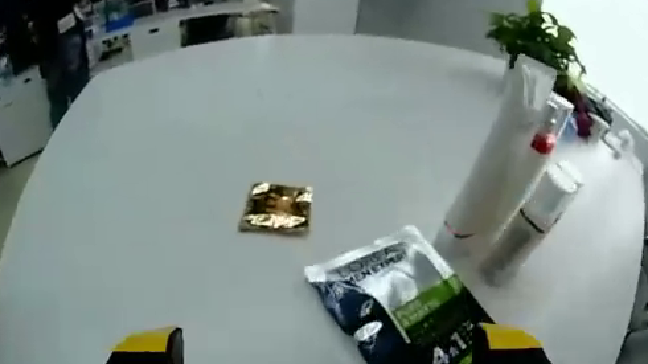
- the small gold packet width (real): 6.1 centimetres
